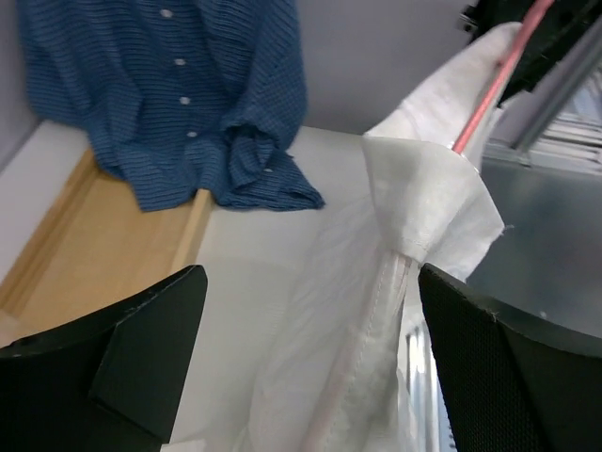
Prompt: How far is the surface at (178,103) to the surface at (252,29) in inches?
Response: My estimate is 10.0 in.

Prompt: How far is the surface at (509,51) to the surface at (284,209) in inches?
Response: My estimate is 19.3 in.

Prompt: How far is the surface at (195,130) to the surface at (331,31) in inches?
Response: My estimate is 12.3 in.

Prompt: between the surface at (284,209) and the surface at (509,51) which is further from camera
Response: The surface at (284,209), by depth.

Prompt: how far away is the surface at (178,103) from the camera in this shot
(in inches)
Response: That's 28.3 in.

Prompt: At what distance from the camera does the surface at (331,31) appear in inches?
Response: It's about 25.8 in away.

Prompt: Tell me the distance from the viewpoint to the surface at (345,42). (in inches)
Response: I'd say 26.3 in.

